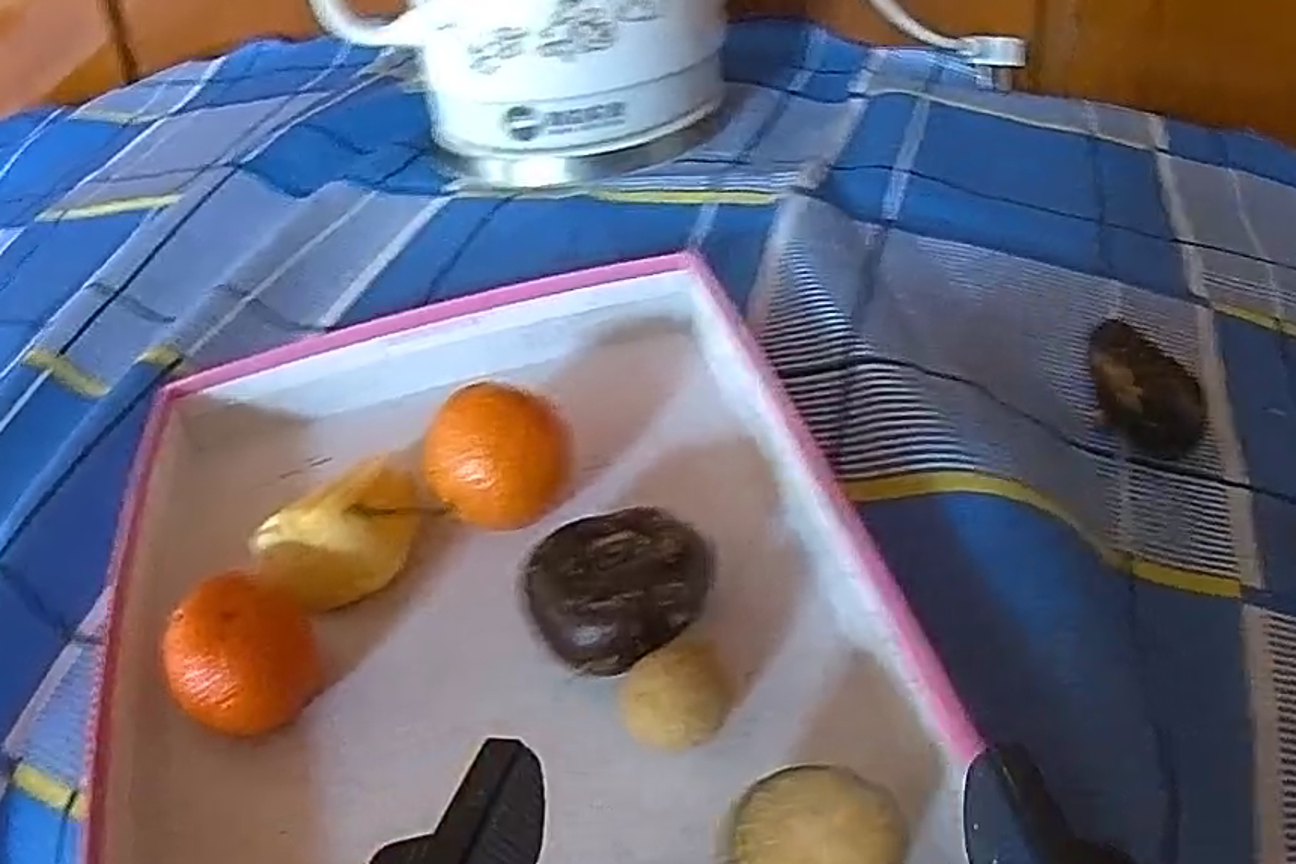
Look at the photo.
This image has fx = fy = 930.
The breadth of the small pale fruit at (678, 699) is about twenty-four millimetres.
The yellow pear-like fruit at (343, 542) appears at a camera distance of two hundred nineteen millimetres.
